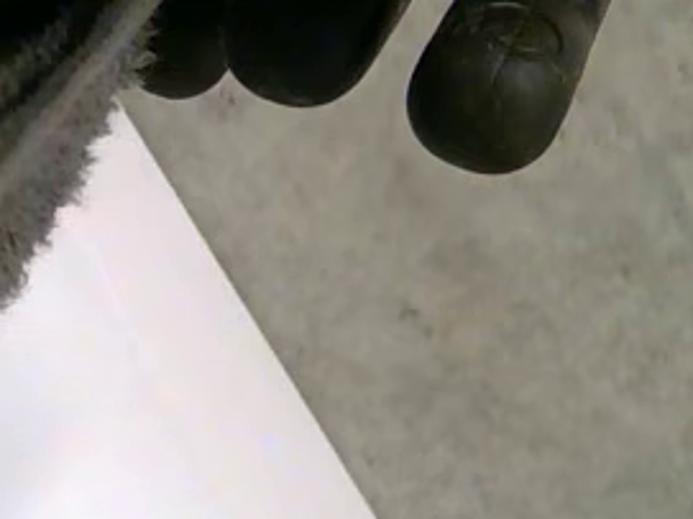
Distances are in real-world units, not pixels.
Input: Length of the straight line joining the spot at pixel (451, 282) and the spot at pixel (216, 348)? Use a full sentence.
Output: A straight line from the spot at pixel (451, 282) to the spot at pixel (216, 348) would be 17.3 centimetres long.
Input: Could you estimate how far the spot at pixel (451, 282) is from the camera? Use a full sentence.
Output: The distance between the lens and the spot at pixel (451, 282) is 74.1 centimetres.
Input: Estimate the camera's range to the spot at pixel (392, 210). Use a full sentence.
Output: The camera sees the spot at pixel (392, 210) at a depth of 74.0 centimetres.
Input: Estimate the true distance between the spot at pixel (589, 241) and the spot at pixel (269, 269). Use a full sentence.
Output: The distance of the spot at pixel (589, 241) from the spot at pixel (269, 269) is about 22.8 centimetres.
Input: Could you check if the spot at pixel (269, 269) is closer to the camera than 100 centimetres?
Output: Yes
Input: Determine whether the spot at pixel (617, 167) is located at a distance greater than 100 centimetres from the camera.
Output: No
